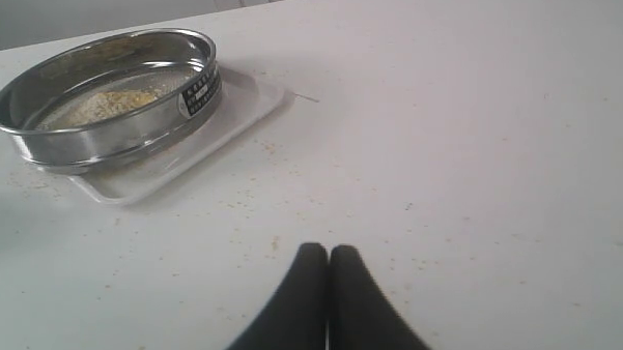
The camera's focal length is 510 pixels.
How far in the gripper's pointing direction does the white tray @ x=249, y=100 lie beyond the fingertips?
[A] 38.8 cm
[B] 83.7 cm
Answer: A
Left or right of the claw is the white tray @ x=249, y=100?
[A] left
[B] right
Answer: A
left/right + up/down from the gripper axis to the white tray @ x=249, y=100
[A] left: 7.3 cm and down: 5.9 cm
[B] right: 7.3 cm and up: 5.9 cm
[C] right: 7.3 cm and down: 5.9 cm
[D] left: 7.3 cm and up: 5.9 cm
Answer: A
